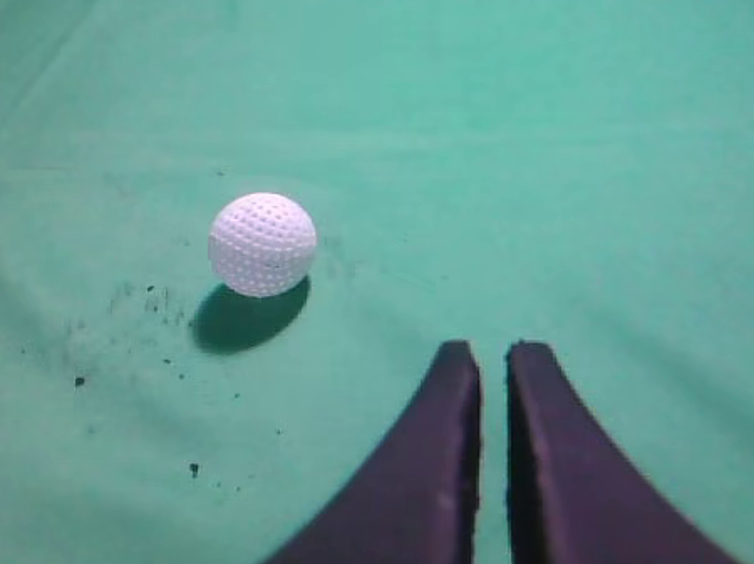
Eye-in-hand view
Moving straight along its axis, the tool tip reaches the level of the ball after 16.5 centimeters.
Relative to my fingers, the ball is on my left.
